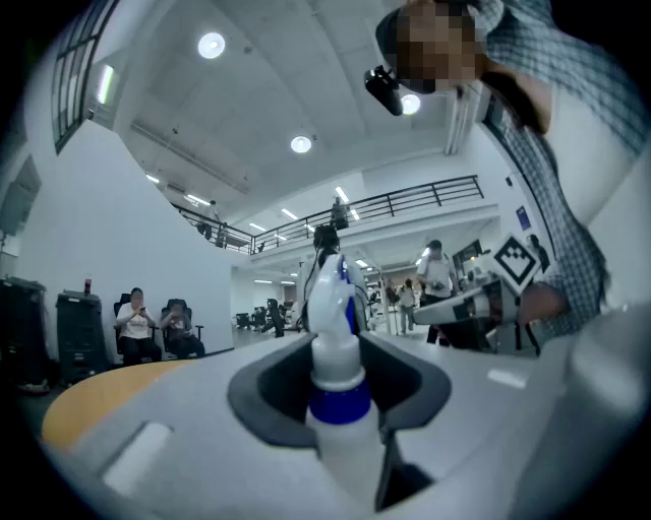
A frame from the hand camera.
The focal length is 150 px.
What distance is there between pixel (220,181) and the bottle seen at (334,334)? I need it in cm. A rough figure will do. Digits only. 536
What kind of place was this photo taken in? It was taken indoors in a large, high-ceilinged workspace with white walls and an upper level with a railing.
Looking at this photo, what's the depth of pixel (229,190)? I need it in cm. A rough figure will do. Digits only. 414
Depth reading at the bottle seen at (334,334)? I need it in cm. A rough figure will do. Digits only. 8
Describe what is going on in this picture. A wide-angle camera looks past a gripper and a spray bottle into a large, bright room. A person in a plaid shirt leans in close on the right, while two people sit on chairs by the wall on the left. More people and equipment are in the background, below an upper level with a railing.
From this vantage point, how far off is pixel (251,216)? I need it in cm. A rough figure will do. Digits only. 461
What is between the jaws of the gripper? A white spray bottle with a blue collar is between the dark gripper jaws.
